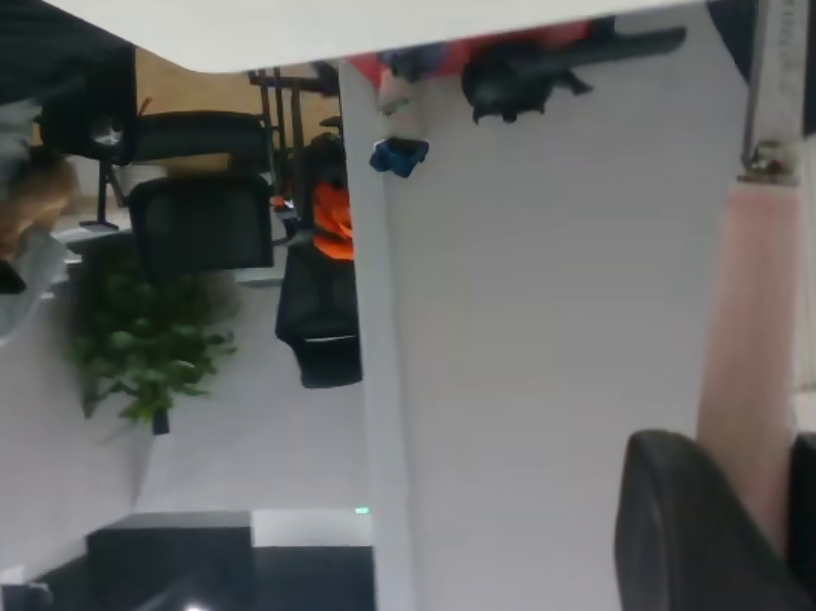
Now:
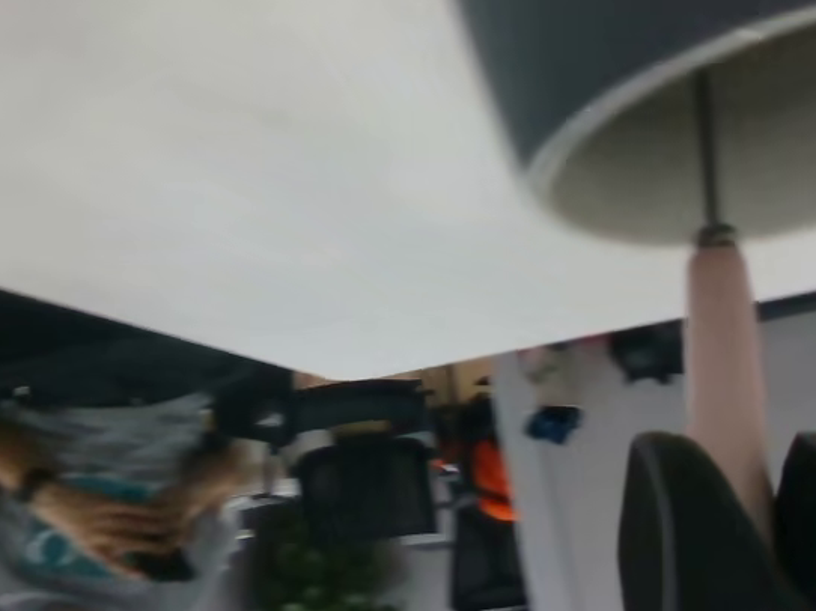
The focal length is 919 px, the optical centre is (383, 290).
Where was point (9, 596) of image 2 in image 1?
out of view
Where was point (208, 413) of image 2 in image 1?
[36, 126]
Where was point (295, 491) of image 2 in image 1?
[128, 223]
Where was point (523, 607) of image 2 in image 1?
[351, 337]
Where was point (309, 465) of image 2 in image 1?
[143, 197]
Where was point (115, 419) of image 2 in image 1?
out of view
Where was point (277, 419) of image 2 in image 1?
[114, 137]
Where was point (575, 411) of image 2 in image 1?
[424, 145]
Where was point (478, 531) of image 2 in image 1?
[310, 268]
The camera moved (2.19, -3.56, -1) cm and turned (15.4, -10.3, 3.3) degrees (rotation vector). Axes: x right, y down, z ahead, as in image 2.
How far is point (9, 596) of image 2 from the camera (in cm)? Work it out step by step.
Match in image 1: out of view, so can't triangulate
Depth by eye ≈ 131.7 cm
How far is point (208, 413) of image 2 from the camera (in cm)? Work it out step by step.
Match in image 1: (36, 126)
Lens distortion: small
With the camera's turn undone = (36, 126) rotated by (-15.4, 10.3, -3.3) degrees = (216, 392)
Disparity in y = 392 - 413 = -21 px
Pixels from centre = 392 - 290 = 102 px
Depth = (focal length × move down - pixels from centre × move ahead) / disparity = (919 × (-3.56) - 102 × (-1)) / (-21) = (-3271.64 - (-102)) / (-21) = -3169.64 / (-21) = 150.9 cm
